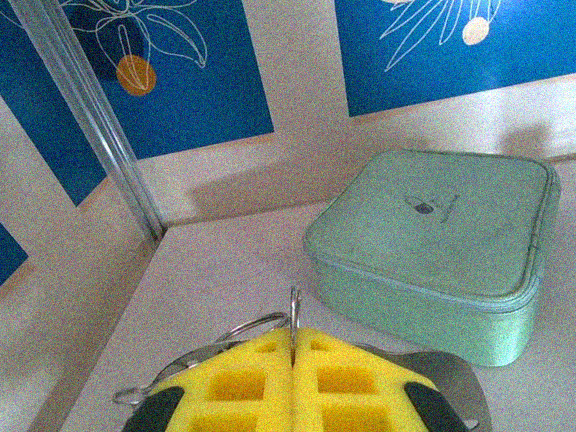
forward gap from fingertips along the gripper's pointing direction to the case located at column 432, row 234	248 mm
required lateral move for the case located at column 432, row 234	right
